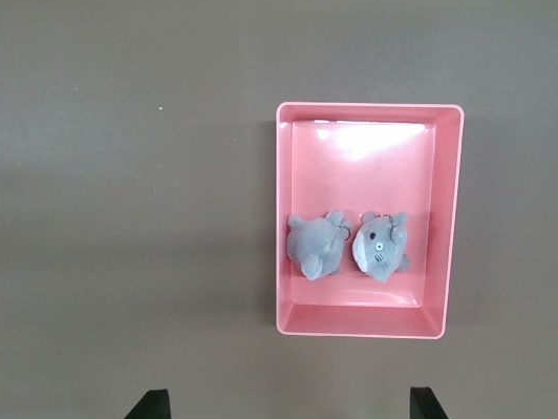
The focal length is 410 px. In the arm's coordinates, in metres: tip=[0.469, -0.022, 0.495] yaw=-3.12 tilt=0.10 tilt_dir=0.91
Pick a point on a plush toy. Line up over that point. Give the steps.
Plush toy: at (381, 239)
Where the gripper would land: (326, 229)
Offset right in the image ≈ 0.079 m
Offset up in the image ≈ -0.014 m
Image right, in the arm's axes = (cos(yaw), sin(yaw)) = (cos(-3.12), sin(-3.12)) = (-1.000, -0.022)
Image up, in the arm's axes = (-sin(yaw), cos(yaw)) = (0.022, -1.000)
Move = offset right × image right + offset up × image up = 0.079 × (-1.000, -0.022) + (-0.014) × (0.022, -1.000) = (-0.079, 0.012) m
New position = tip + move = (0.469, -0.022) + (-0.079, 0.012) = (0.390, -0.010) m
Distance to move = √((-0.079)² + 0.012²) = 0.080 m
Lined up to begin with (within 0.02 m)? 0.080 ≥ 0.02, so no
